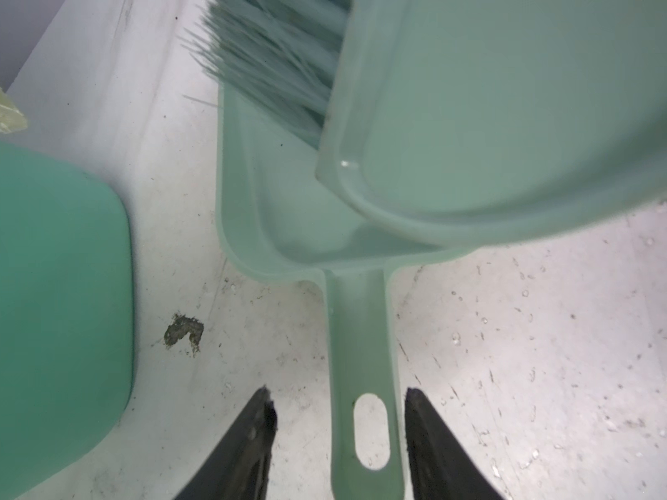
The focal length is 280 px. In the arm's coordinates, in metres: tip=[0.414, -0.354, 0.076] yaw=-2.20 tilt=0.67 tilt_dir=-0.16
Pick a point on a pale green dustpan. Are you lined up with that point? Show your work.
Pale green dustpan: at (277, 206)
Spot straight below the gripper: (348, 396)
Gap right in the image ≈ -0.052 m
Gap up in the image ≈ 0.080 m
Image right, in the arm's axes = (cos(yaw), sin(yaw)) = (cos(-2.20), sin(-2.20)) = (-0.589, -0.808)
Image up, in the arm's axes = (-sin(yaw), cos(yaw)) = (0.808, -0.589)
Move = gap right × image right + gap up × image up = -0.052 × (-0.589, -0.808) + 0.080 × (0.808, -0.589) = (0.095, -0.005) m
New position = tip + move = (0.414, -0.354) + (0.095, -0.005) = (0.509, -0.359) m
Distance to move = √(0.095² + (-0.005)²) = 0.095 m
Lined up (within 0.02 m)? 0.095 ≥ 0.02, so no
